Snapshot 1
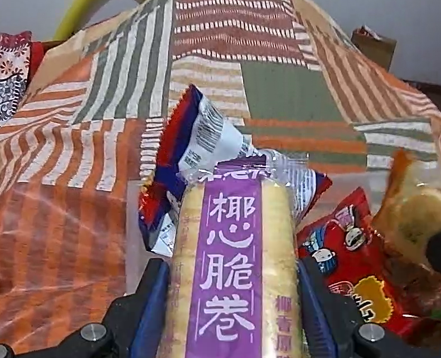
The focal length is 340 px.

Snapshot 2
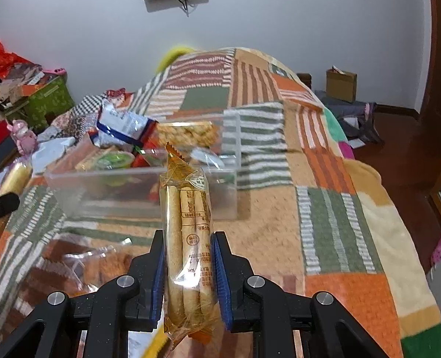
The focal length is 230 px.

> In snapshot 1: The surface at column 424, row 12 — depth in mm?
1470 mm
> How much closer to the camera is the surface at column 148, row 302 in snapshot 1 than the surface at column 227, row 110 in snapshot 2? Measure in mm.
350 mm
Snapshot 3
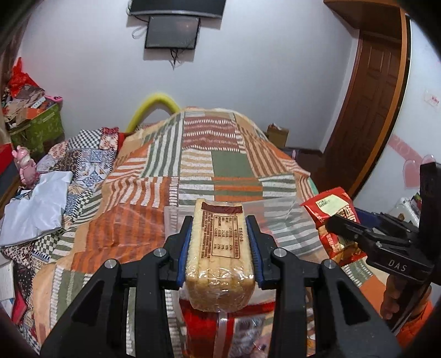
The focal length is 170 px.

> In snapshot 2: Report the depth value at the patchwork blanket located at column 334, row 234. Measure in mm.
230 mm
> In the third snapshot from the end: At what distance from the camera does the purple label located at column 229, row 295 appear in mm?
95 mm
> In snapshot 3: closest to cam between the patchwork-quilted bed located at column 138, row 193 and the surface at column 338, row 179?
The patchwork-quilted bed located at column 138, row 193
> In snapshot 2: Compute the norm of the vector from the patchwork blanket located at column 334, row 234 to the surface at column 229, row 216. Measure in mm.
124 mm
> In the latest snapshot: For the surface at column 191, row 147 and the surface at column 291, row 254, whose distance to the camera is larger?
The surface at column 191, row 147
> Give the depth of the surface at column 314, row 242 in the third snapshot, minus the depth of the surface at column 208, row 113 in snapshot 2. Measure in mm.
-172 mm
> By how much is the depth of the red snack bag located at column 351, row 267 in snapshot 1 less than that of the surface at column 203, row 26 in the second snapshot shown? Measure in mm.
1104 mm
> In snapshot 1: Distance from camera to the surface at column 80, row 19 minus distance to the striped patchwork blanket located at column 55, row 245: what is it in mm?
984 mm
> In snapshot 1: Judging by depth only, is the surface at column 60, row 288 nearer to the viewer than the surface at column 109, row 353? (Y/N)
N
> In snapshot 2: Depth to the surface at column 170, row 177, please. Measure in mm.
122 mm
